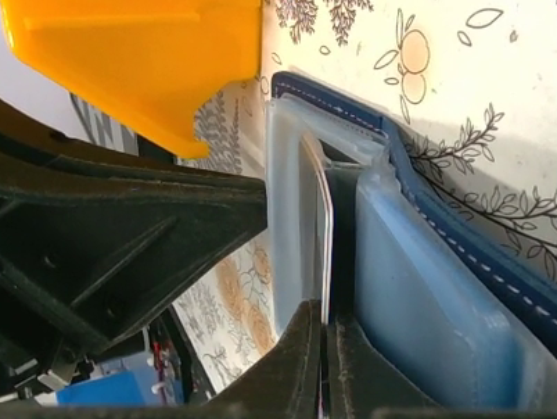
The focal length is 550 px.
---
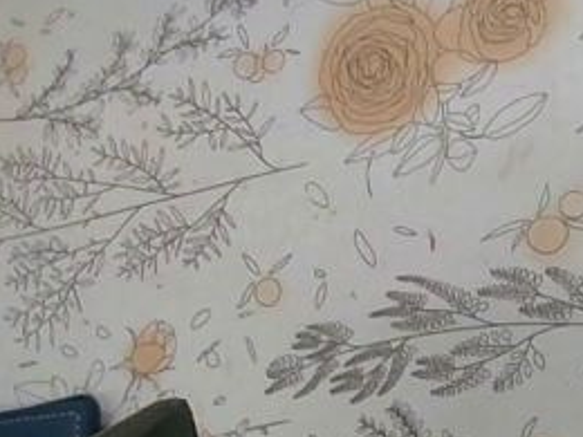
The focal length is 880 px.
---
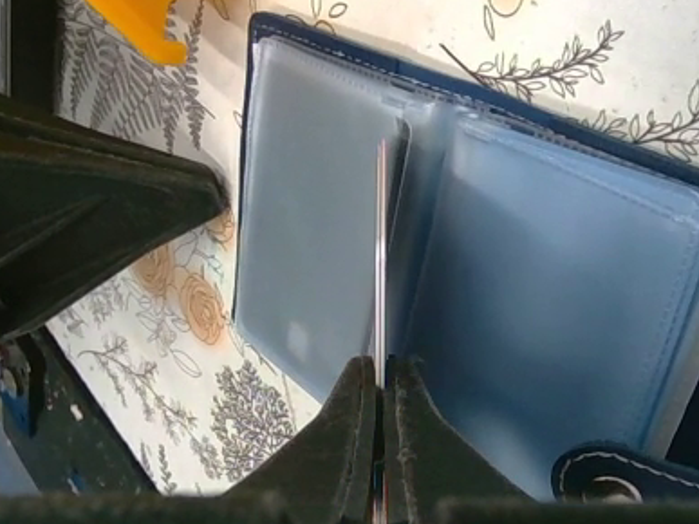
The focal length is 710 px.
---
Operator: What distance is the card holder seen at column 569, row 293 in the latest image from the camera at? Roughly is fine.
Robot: 13cm
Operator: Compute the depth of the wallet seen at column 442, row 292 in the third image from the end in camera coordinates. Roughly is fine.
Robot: 10cm
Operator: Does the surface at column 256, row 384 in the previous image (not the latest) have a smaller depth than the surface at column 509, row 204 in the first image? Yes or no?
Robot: no
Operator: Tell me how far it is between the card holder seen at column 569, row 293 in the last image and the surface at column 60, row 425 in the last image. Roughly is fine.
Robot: 37cm
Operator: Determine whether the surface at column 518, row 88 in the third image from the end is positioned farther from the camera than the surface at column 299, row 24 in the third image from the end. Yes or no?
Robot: no
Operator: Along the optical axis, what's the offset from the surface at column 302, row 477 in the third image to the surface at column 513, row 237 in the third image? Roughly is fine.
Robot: 6cm
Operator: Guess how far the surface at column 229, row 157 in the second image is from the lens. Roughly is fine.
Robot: 30cm
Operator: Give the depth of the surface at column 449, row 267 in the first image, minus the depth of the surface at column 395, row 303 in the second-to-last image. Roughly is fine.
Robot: -15cm
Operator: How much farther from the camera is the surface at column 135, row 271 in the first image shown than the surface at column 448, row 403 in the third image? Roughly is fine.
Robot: 4cm
